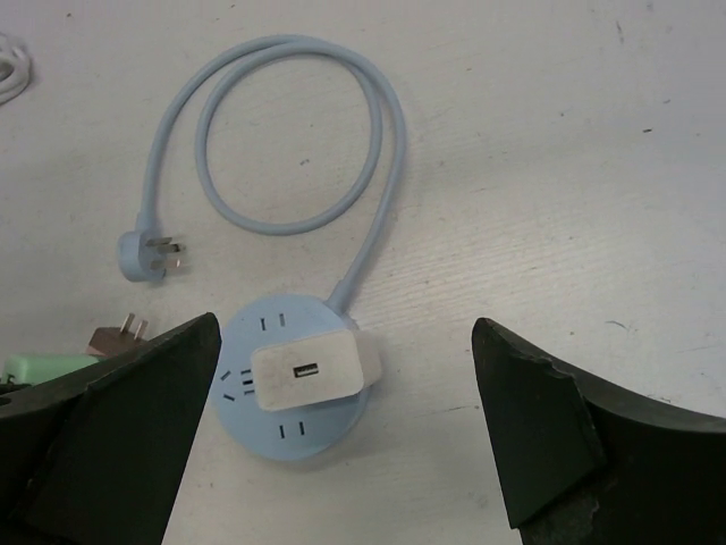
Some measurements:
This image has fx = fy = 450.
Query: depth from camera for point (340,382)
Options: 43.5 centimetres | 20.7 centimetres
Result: 20.7 centimetres
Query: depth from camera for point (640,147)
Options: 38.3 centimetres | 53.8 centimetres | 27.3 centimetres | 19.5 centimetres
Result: 27.3 centimetres
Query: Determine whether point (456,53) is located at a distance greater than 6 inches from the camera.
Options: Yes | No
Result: Yes
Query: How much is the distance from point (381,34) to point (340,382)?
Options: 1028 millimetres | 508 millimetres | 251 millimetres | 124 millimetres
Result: 251 millimetres
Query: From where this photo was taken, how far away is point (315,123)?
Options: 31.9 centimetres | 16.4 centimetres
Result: 31.9 centimetres
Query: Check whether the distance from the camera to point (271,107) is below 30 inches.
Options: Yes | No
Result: Yes
